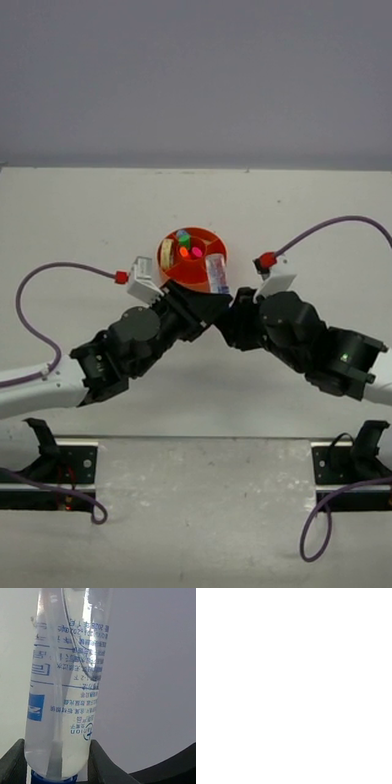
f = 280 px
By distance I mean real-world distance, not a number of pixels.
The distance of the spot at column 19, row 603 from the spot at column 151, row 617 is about 0.32 meters.
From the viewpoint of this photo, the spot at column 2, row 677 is 0.48 meters away.
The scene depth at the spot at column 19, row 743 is 0.14 meters.
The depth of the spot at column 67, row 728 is 0.12 meters.
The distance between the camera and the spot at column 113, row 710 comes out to 0.71 meters.
